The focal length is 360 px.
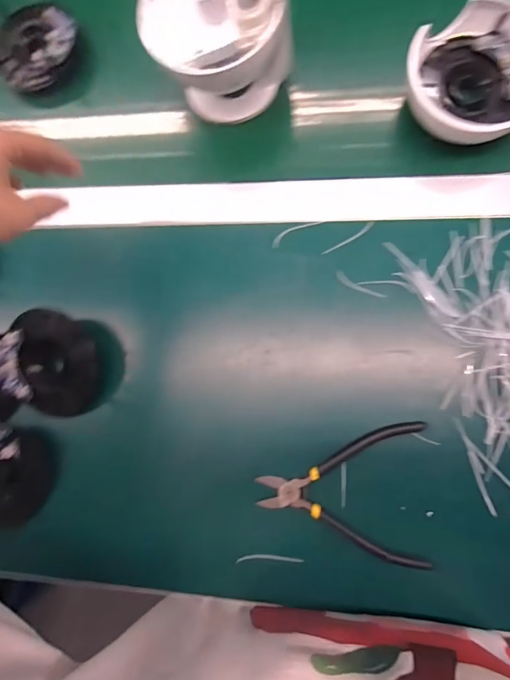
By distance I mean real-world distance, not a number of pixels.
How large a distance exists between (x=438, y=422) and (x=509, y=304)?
118mm

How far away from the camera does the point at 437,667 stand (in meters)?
0.189

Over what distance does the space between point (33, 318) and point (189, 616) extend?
0.294 meters

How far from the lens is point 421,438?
299mm

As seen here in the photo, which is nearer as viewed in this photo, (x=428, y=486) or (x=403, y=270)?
(x=428, y=486)

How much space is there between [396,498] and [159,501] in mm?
224

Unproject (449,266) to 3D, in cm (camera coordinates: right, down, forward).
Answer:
(17.4, -6.4, 31.7)

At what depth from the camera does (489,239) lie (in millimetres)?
314

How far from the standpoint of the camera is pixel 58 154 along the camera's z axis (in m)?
0.274

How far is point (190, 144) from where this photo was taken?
0.405m

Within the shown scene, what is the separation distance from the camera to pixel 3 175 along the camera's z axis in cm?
23.7

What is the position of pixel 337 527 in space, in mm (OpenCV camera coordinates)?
(69, 158, 290)

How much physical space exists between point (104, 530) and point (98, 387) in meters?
0.140

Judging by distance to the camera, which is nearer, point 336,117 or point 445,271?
point 445,271

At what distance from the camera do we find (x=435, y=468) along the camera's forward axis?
0.293 meters

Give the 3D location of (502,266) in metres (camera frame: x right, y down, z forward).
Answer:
(0.217, -0.062, 0.309)

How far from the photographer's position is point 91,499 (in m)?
0.356

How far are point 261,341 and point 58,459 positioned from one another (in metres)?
0.231

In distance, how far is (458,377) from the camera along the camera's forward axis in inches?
11.84

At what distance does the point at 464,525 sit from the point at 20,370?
0.420 metres
